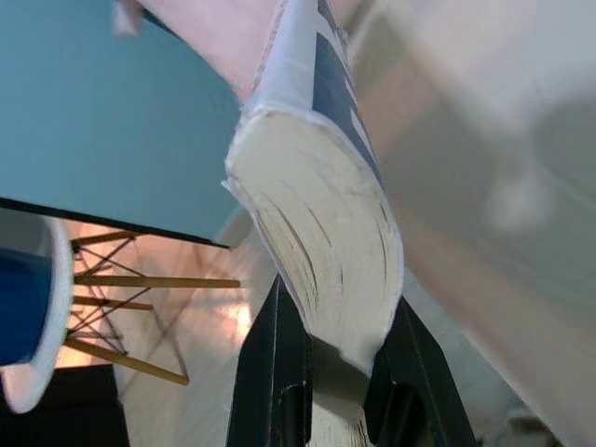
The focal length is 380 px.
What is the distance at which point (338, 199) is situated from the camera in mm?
60

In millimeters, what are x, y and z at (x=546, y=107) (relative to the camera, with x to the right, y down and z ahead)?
(120, -54, 181)

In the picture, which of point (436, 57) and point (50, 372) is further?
point (50, 372)

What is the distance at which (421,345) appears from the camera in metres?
0.070

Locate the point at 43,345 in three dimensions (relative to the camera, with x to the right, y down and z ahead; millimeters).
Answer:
(-535, 268, 794)

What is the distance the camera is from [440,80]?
23.4cm

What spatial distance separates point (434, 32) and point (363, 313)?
241 mm

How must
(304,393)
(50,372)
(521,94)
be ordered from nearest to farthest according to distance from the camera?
(304,393) < (521,94) < (50,372)

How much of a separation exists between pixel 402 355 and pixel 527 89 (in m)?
0.180

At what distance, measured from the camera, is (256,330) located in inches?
2.94

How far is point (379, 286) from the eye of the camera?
0.064 meters

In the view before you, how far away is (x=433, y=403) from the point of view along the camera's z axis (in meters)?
0.063

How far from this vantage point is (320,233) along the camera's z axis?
0.062m

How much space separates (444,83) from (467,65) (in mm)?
16

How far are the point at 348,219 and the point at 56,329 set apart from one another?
36.17 inches

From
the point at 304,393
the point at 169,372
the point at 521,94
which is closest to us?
the point at 304,393

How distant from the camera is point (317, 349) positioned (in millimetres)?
70

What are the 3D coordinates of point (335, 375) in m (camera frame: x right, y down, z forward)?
(0.007, 0.030, 0.073)

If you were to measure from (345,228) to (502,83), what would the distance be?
7.42 inches

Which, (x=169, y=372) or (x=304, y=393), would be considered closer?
(x=304, y=393)

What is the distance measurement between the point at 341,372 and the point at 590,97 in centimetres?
17.7

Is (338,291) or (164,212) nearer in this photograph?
(338,291)

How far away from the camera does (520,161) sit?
0.183 meters
